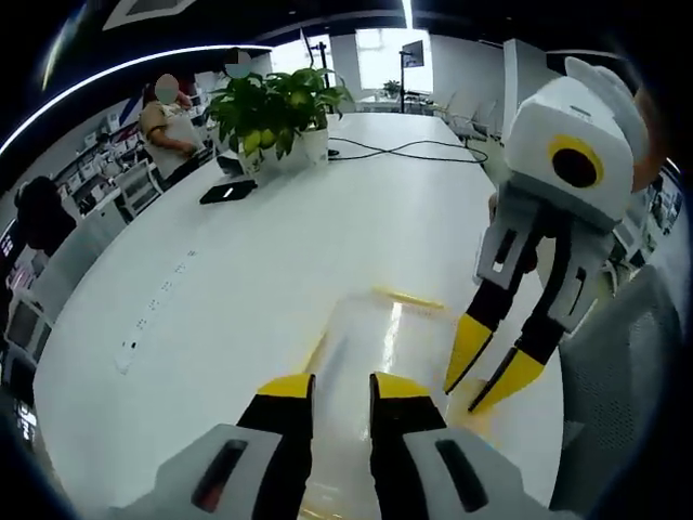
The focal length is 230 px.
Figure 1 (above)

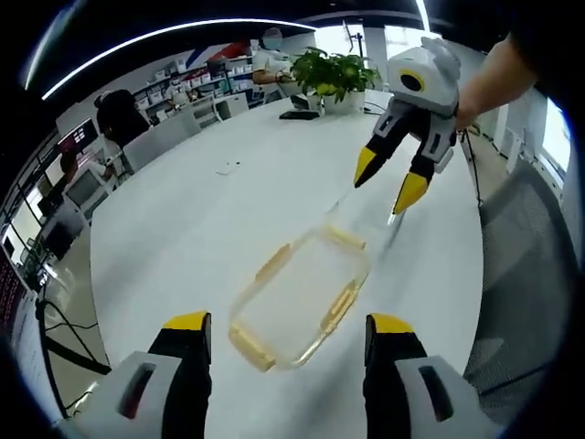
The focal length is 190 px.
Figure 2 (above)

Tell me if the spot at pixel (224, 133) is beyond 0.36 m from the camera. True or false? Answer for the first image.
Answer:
true
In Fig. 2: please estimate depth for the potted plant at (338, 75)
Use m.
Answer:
0.578
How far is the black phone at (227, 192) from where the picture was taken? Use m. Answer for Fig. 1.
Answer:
0.528
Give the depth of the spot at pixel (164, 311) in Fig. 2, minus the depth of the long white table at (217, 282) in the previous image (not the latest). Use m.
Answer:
-0.092
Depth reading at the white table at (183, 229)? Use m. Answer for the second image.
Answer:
0.335
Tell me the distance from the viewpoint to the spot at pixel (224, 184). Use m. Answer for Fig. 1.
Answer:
0.566
